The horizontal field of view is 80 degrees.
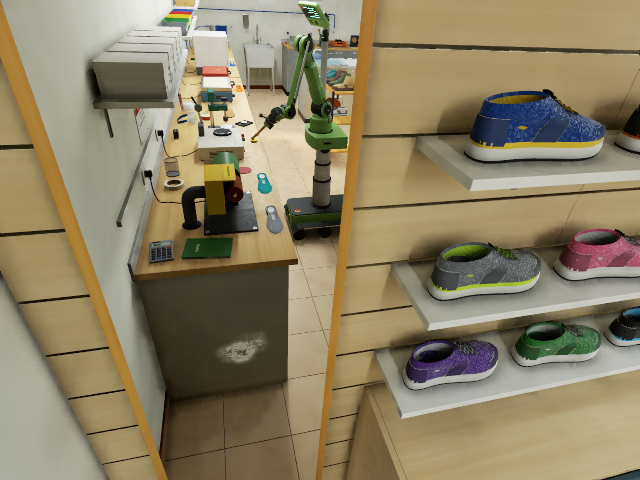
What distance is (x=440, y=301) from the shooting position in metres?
0.811

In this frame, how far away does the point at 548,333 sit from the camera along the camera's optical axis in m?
1.098

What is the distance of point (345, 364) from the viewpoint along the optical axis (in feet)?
3.587

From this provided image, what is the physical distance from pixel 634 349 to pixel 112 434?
4.951ft

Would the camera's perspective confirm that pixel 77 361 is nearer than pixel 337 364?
Yes

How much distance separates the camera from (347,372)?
3.664ft

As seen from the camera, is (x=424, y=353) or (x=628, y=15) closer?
(x=628, y=15)

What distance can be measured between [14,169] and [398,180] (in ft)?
2.202

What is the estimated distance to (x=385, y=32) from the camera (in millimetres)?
624

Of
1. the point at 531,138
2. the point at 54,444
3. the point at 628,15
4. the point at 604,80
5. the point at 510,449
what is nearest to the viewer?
the point at 531,138

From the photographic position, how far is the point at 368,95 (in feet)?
2.215

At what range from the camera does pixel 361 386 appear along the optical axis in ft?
3.852

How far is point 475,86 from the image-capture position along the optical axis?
713mm

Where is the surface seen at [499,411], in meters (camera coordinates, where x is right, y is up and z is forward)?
(0.527, -0.504, 1.125)

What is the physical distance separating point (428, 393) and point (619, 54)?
0.847 meters

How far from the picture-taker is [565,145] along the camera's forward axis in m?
0.650

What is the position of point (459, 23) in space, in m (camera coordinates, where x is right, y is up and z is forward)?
(0.234, 0.364, 0.643)

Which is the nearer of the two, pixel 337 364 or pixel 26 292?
pixel 26 292

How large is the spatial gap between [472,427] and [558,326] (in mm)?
371

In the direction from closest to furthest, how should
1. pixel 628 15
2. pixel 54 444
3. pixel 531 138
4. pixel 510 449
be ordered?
1. pixel 531 138
2. pixel 628 15
3. pixel 54 444
4. pixel 510 449

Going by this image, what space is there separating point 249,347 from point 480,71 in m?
0.763

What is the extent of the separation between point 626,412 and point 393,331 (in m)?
0.764

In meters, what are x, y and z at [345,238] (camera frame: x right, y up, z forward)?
(0.054, 0.003, 0.808)
